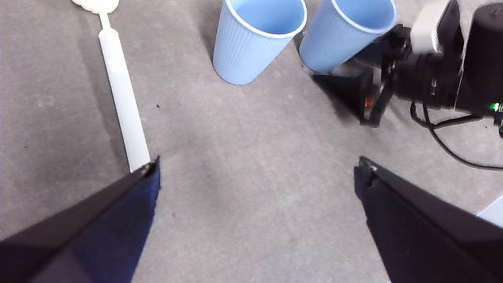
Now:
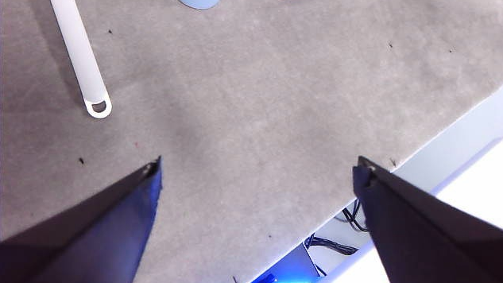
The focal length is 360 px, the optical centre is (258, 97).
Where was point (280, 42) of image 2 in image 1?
[313, 116]
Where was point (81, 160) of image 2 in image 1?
hidden
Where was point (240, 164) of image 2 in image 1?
[272, 239]
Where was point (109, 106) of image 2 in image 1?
hidden
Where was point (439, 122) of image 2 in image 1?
[477, 201]
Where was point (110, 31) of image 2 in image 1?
[158, 105]
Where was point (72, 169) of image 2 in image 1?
hidden
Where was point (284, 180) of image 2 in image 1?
[316, 259]
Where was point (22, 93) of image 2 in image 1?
[76, 162]
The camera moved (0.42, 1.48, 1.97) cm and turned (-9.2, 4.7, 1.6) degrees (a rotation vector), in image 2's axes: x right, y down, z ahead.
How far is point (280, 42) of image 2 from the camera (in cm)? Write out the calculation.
Same point in image 1: (313, 116)
Lens distortion: small
Without the rotation = (313, 116) rotated by (9.2, -4.7, -1.6) degrees = (283, 57)
Disparity in y = 57 - 42 = 15 px
Pixels from centre = 57 - 97 = -40 px
Depth = (focal length * move down - pixels from centre * move ahead) / disparity = (360 * 1.48 - (-40) * 1.97) / 15 = (532.8 - (-78.8)) / 15 = 611.6 / 15 = 40.8 cm
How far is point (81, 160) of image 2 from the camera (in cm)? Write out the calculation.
Same point in image 1: hidden, so can't triangulate
Depth by eye: about 28.9 cm
